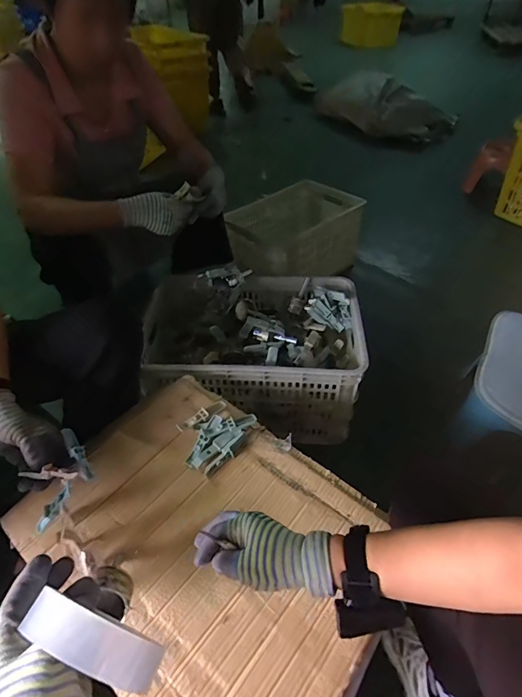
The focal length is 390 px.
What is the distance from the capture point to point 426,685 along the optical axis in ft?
1.970

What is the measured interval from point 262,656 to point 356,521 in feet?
0.714

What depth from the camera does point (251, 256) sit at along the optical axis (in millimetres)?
1321

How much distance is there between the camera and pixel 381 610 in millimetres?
402

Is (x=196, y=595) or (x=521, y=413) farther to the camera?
(x=521, y=413)

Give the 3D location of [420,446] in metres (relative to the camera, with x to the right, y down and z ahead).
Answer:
(0.422, 0.261, 1.036)

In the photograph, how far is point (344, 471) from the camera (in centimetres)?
115.6

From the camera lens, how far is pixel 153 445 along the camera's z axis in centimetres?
69.6

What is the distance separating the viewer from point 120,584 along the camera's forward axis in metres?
0.472

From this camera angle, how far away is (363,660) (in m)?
0.479

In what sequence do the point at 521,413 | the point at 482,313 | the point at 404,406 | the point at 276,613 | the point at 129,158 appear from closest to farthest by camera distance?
the point at 276,613
the point at 521,413
the point at 404,406
the point at 129,158
the point at 482,313

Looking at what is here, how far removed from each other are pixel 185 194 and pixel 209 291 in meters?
0.245

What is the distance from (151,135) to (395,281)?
3.167 ft

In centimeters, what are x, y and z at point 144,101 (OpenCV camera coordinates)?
(-33.0, -69.8, 110.5)

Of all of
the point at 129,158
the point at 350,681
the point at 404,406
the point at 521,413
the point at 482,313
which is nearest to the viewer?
the point at 350,681

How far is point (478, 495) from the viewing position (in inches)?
40.89

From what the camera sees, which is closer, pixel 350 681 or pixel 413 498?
pixel 350 681

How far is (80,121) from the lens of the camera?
0.953 metres

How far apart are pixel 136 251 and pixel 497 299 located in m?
1.279

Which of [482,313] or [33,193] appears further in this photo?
[482,313]

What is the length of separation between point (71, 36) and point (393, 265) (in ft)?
4.020

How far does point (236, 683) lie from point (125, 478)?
0.328m

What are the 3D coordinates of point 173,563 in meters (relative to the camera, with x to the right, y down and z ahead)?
(-0.125, 0.307, 0.560)
